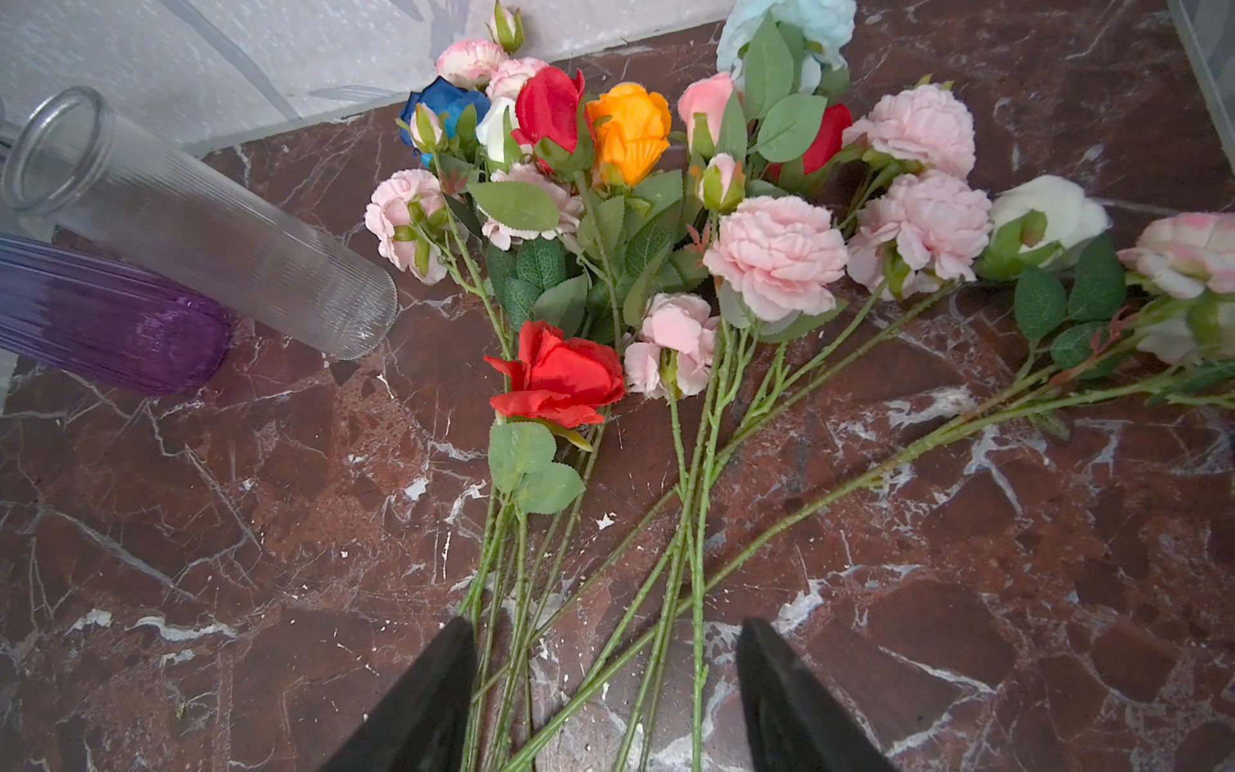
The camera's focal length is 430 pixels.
If the arm must approach the pink bloom located at (x=778, y=253) from the side without crossing over the red bloom located at (x=547, y=105) in the image, should it come from the left or right?
right

To move the red rose located at (x=568, y=379) onto the spot of the pink bloom located at (x=778, y=253) by the shortest path, which way does it go in the image, left or right?
right

